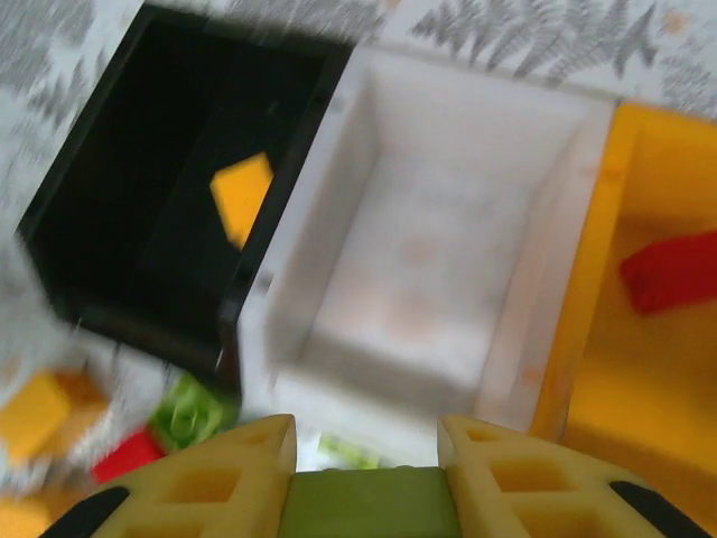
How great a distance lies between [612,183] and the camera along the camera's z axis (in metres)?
0.176

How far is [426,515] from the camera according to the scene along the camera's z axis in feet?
0.228

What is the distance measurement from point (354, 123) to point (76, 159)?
0.451 ft

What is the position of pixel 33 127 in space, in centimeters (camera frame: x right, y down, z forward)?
(-24.1, -10.4, 31.7)

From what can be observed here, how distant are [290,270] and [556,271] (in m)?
0.109

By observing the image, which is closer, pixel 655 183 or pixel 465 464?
pixel 465 464

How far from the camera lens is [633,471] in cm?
21.6

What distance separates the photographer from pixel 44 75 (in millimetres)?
328

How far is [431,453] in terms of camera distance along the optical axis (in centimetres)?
19.4

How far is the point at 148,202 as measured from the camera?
0.880 feet

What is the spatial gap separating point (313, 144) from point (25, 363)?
0.766ft

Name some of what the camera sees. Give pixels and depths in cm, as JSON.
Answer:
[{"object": "red lego", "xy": [672, 269], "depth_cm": 20.8}, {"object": "black bin", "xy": [134, 213], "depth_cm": 26.1}, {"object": "yellow lego", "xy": [241, 196], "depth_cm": 24.5}, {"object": "orange bin", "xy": [616, 415], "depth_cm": 22.3}, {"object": "white bin", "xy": [431, 291], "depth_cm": 25.1}, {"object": "light-green lego", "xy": [364, 513], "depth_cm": 7.0}]

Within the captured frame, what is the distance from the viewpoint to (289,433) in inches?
3.22

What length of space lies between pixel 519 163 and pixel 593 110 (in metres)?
0.051

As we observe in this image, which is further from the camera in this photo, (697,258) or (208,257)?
(208,257)

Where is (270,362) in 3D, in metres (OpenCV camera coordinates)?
(-0.042, 0.043, 0.202)

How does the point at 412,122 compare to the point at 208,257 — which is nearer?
the point at 412,122

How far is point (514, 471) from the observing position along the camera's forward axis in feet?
0.235
